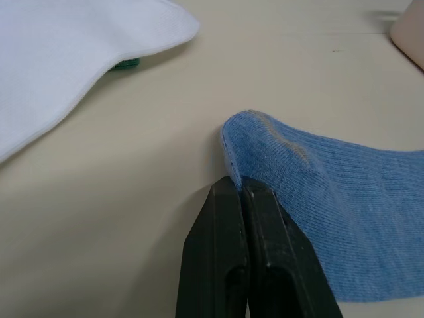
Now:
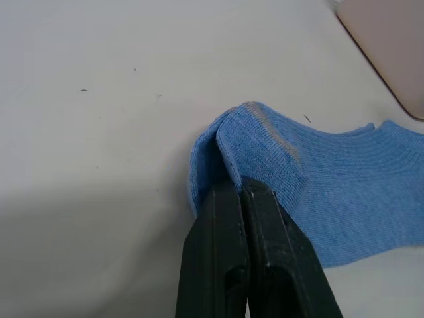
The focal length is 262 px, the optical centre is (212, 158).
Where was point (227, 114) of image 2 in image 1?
moved
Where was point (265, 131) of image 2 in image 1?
moved
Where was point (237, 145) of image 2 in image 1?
moved
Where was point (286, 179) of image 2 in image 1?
moved
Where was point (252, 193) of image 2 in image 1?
on the gripper
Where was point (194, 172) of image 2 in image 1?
moved
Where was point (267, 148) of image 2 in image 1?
moved
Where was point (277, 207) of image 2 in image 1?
on the gripper
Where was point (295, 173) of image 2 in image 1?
moved
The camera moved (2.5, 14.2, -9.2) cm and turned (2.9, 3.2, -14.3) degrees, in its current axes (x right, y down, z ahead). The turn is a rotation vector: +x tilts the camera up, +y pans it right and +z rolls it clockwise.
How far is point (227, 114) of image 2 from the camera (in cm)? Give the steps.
Match in image 1: it moved, so can't triangulate
Depth ≈ 10.4 cm
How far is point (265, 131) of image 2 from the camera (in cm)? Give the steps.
Match in image 1: it moved, so can't triangulate
Depth ≈ 10.5 cm
